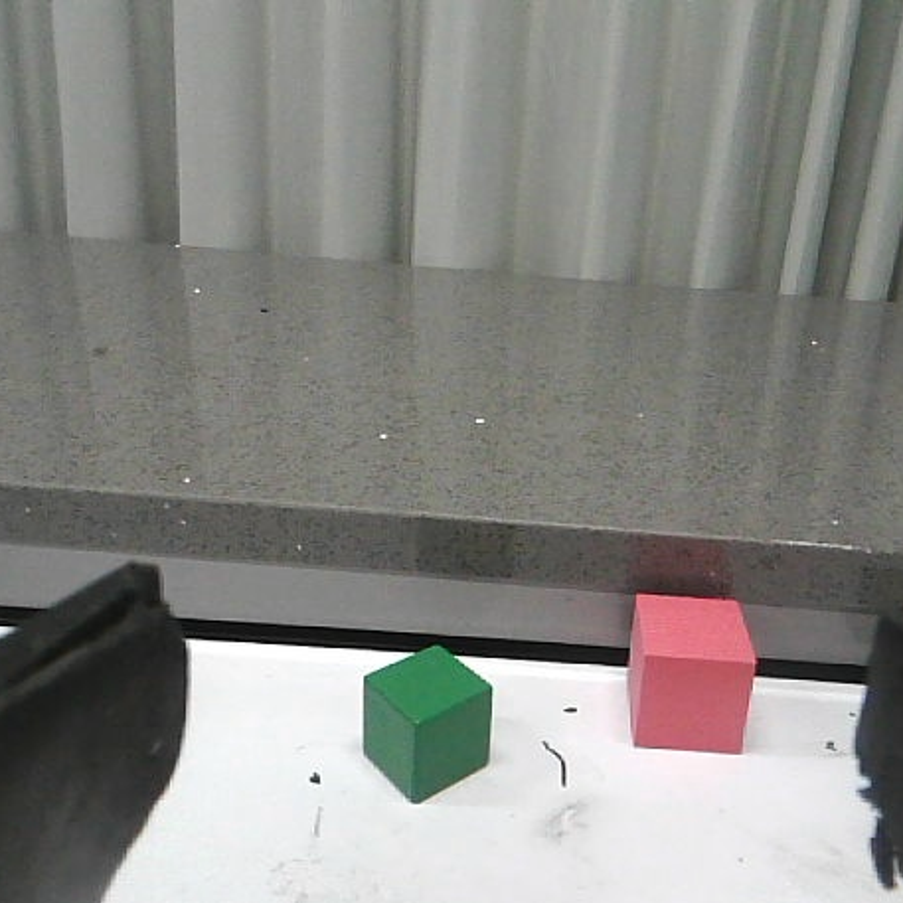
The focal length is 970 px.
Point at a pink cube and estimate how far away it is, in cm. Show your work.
Location: (692, 656)
Opposite edges: (686, 747), (697, 599)
Size in pixels = √((697 - 686)² + (747 - 599)²) = 148 px
Real size ≈ 8.0 cm
Distance = focal length × real size / size in pixels = 970 × 8.0 / 148 = 52.4 cm
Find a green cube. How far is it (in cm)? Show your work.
Location: (429, 706)
Opposite edges: (364, 752), (490, 689)
Size in pixels = √((490 - 364)² + (752 - 689)²) = 141 px
Real size ≈ 7.5 cm
Distance = focal length × real size / size in pixels = 970 × 7.5 / 141 = 51.6 cm
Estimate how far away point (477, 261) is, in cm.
115.3
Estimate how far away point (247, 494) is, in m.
0.569
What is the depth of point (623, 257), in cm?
115.6
